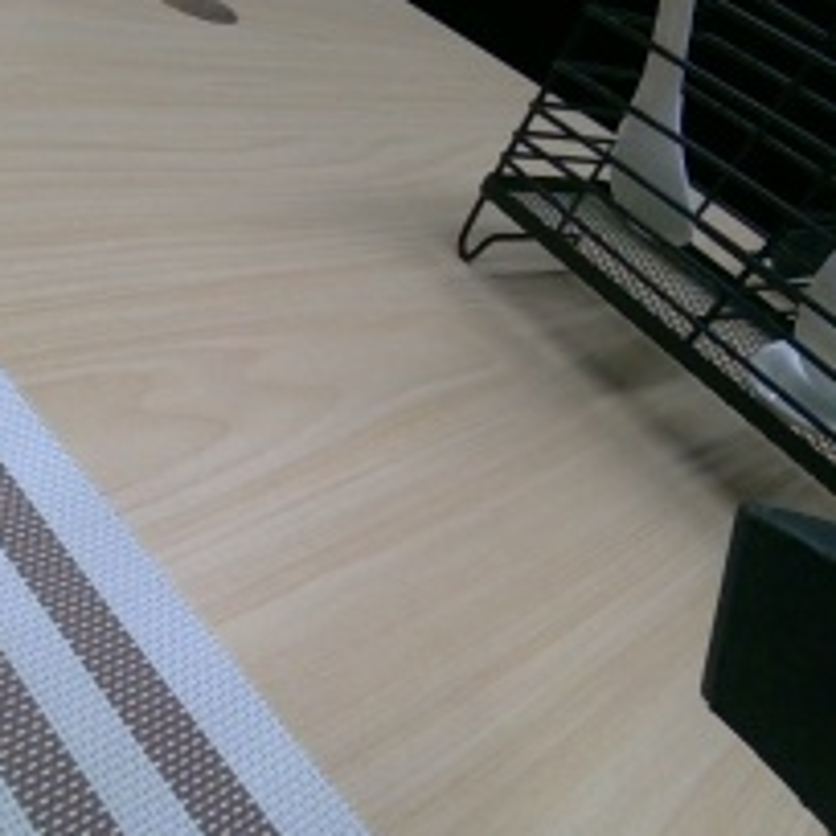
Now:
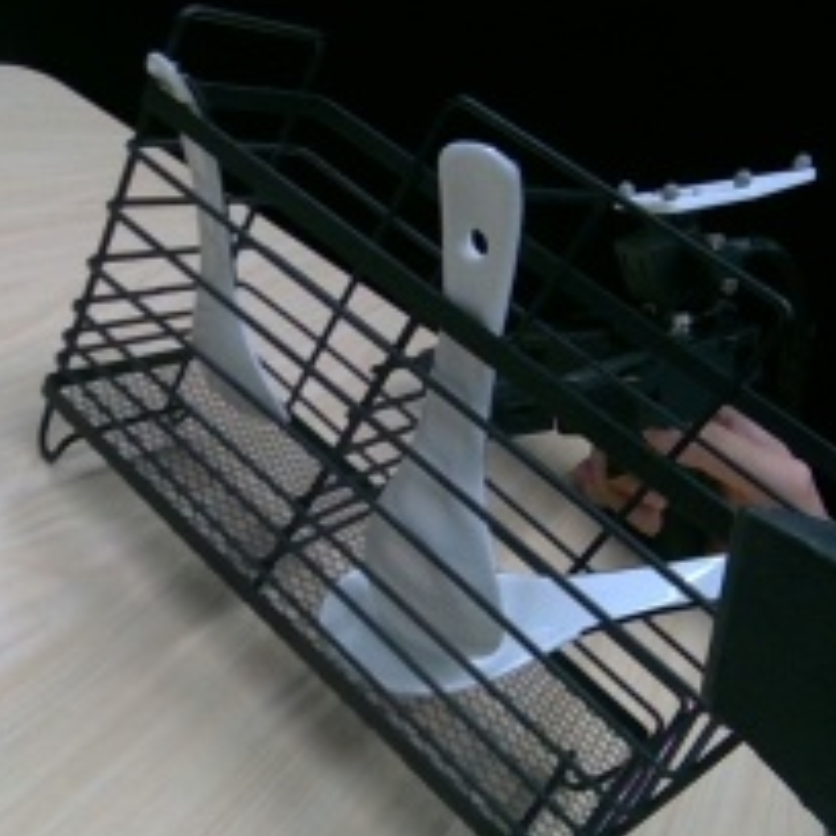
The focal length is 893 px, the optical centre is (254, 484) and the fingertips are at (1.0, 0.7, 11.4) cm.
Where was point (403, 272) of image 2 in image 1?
out of view
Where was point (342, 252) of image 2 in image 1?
out of view
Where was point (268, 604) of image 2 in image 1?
[699, 356]
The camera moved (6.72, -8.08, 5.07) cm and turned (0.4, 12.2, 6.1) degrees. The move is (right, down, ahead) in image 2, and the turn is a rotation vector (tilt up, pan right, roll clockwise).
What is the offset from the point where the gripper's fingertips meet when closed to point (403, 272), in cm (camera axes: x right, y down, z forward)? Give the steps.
Same point in image 1: out of view, so can't triangulate
Depth: about 18.9 cm
Right of the camera = (x - centre x) * depth / focal length = (403 - 254) * 18.9 / 893 = 3.2 cm
Down from the camera = (y - centre y) * depth / focal length = (272 - 484) * 18.9 / 893 = -4.5 cm
Offset = (right, down, depth) - fingertips = (3.2, -4.5, 18.9) - (1.0, 0.7, 11.4) = (2.2, -5.2, 7.5) cm
Between the fingers? no
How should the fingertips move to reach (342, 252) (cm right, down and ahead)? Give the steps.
Same point in image 1: out of view, so can't triangulate
Depth: about 19.8 cm
Right of the camera = (x - centre x) * depth / focal length = (342 - 254) * 19.8 / 893 = 2.0 cm
Down from the camera = (y - centre y) * depth / focal length = (252 - 484) * 19.8 / 893 = -5.1 cm
Offset = (right, down, depth) - fingertips = (2.0, -5.1, 19.8) - (1.0, 0.7, 11.4) = (1.0, -5.8, 8.4) cm
Between the fingers? no
